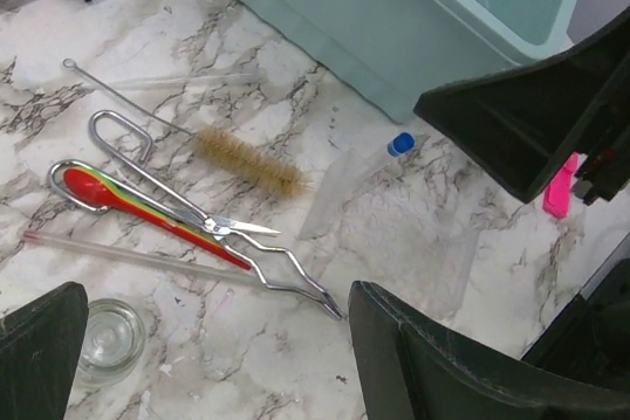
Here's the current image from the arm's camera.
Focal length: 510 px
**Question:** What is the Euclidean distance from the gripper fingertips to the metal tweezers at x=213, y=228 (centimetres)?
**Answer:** 21.9 cm

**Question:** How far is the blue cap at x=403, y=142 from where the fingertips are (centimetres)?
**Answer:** 24.7 cm

